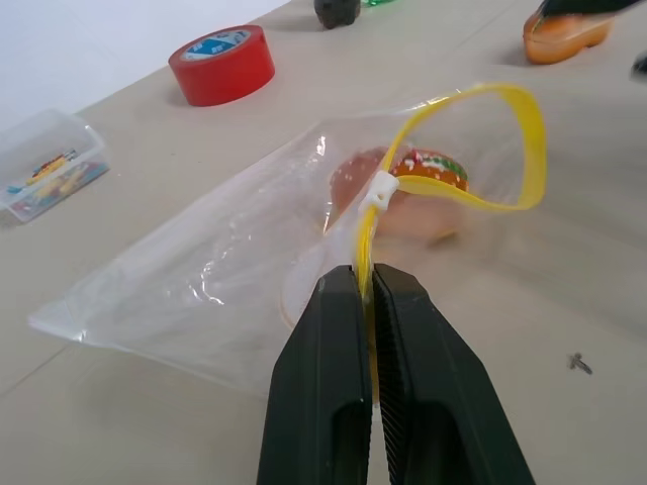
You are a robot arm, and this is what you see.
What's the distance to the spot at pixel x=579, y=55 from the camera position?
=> I'd say 31.4 centimetres.
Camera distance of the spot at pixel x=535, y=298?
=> Somewhere near 17.0 centimetres.
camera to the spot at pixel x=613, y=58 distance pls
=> 29.7 centimetres from the camera.
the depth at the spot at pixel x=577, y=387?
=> Roughly 14.1 centimetres from the viewpoint.
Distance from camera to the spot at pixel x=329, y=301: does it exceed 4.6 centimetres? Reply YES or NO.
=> YES
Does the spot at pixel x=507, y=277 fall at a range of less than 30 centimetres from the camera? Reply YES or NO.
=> YES
